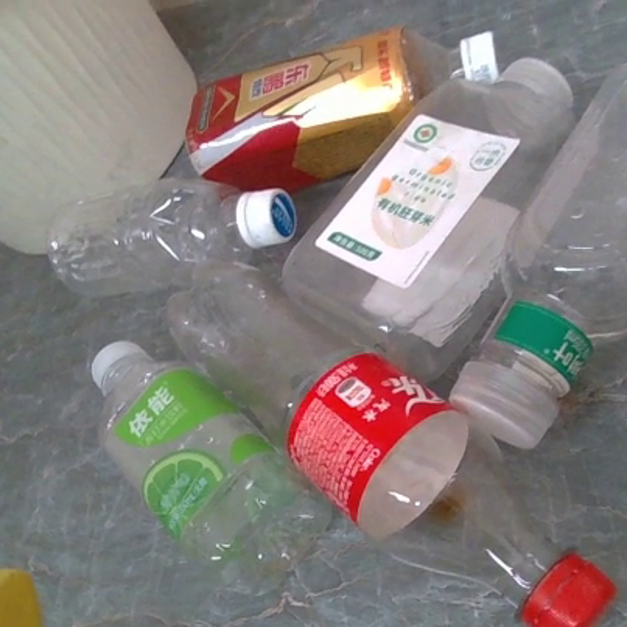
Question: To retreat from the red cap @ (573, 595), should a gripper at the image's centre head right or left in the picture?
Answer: left

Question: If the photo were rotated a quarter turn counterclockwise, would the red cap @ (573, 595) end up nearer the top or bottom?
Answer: top

